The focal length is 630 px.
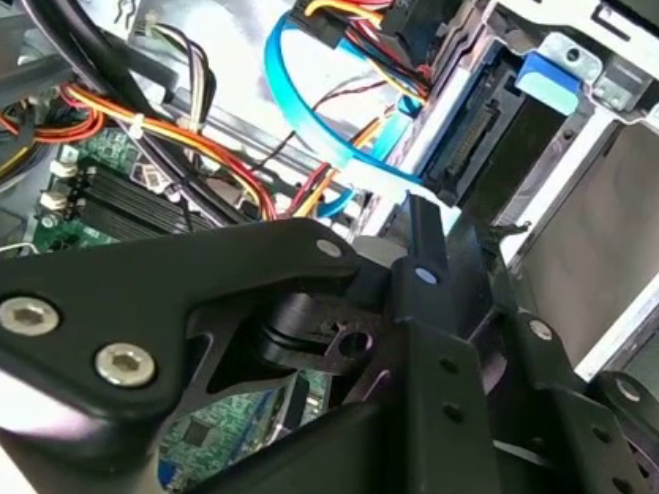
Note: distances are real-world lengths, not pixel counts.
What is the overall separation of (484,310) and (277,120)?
23.7 cm

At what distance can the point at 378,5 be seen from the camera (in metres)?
0.147

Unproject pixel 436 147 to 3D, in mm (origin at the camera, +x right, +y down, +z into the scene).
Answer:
(32, -29, 185)

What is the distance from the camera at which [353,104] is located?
0.332 meters

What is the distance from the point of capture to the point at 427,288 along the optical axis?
0.113m

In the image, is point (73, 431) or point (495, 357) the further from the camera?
point (495, 357)

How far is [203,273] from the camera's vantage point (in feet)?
0.303

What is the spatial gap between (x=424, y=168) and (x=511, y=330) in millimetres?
81

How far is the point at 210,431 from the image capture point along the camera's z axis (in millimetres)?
424

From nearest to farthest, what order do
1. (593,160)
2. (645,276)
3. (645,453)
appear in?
(645,453)
(645,276)
(593,160)

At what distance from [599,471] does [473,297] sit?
59mm

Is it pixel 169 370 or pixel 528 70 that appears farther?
pixel 528 70

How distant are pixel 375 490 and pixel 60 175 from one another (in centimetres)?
30.4

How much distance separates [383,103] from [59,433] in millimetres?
282

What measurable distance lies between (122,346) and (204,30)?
0.284 metres

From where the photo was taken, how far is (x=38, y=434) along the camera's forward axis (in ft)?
0.226

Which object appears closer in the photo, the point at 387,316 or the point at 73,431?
the point at 73,431

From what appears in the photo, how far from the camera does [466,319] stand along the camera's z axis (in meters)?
0.131

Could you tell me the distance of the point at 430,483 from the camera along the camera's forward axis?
0.218 feet

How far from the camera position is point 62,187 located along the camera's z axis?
336 mm

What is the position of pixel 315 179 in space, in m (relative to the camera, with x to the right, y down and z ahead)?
(-0.006, -0.030, 0.280)

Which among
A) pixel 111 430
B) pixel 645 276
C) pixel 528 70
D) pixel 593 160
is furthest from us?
pixel 593 160

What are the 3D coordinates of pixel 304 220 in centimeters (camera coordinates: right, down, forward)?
(-0.4, -0.5, 11.8)
